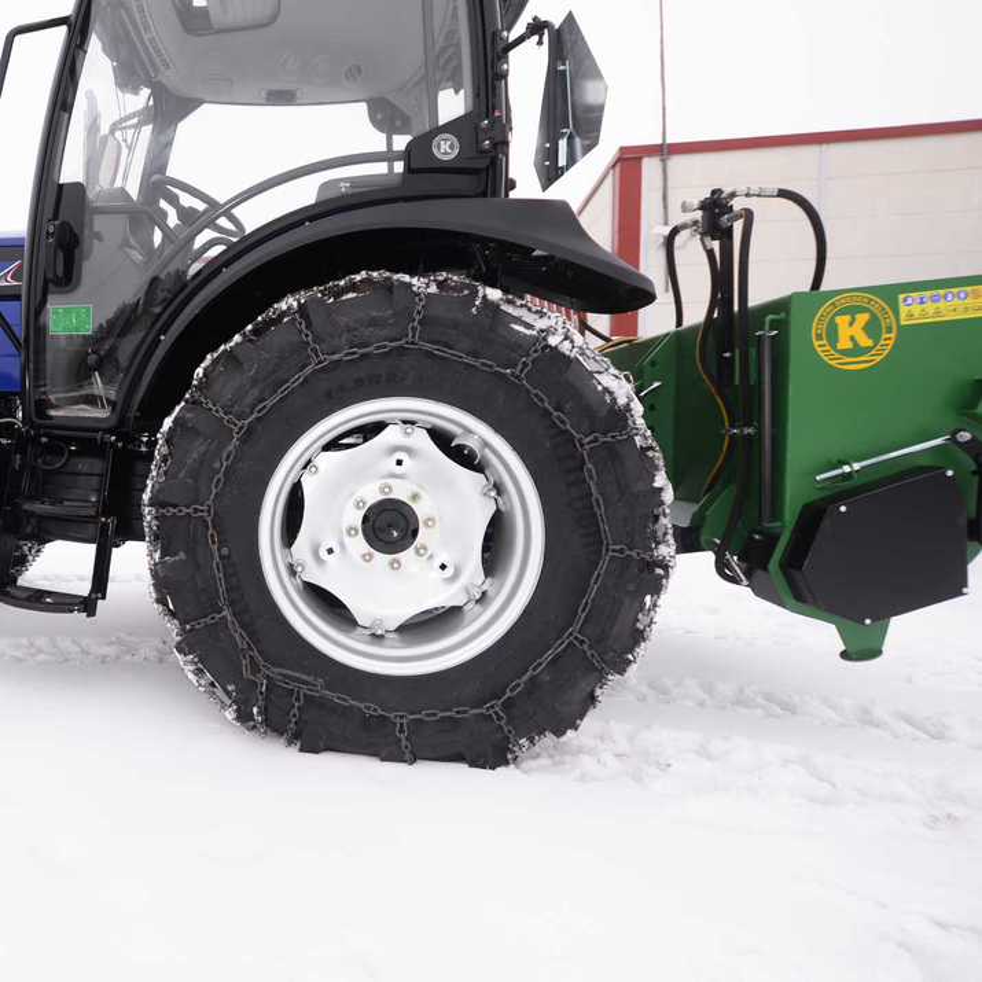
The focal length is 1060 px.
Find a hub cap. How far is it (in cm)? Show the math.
Location: (403, 536)
Edge pixels: (260, 530), (543, 541)
Size in pixels = √((543 − 260)² + (541 − 530)²) = 283 px
True size ≈ 69.0 cm
Distance = focal length × true size / size in pixels = 1060 × 69.0 / 283 = 258.4 cm
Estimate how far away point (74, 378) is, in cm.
296.1
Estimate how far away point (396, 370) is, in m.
2.539
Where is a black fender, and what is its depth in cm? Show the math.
Location: (368, 243)
Edge pixels: (158, 322), (587, 235)
Size in pixels = √((587 − 158)² + (322 − 235)²) = 438 px
True size ≈ 111.9 cm
Distance = focal length × true size / size in pixels = 1060 × 111.9 / 438 = 270.8 cm
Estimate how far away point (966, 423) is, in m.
2.791
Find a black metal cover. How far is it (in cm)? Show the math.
Location: (882, 547)
Edge pixels: (789, 580), (967, 517)
Size in pixels = √((967 − 789)² + (580 − 517)²) = 189 px
True size ≈ 48.7 cm
Distance = focal length × true size / size in pixels = 1060 × 48.7 / 189 = 273.1 cm
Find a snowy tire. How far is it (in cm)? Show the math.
Location: (385, 496)
Edge pixels: (146, 504), (669, 541)
Size in pixels = √((669 − 146)² + (541 − 504)²) = 524 px
True size ≈ 125.1 cm
Distance = focal length × true size / size in pixels = 1060 × 125.1 / 524 = 253.1 cm
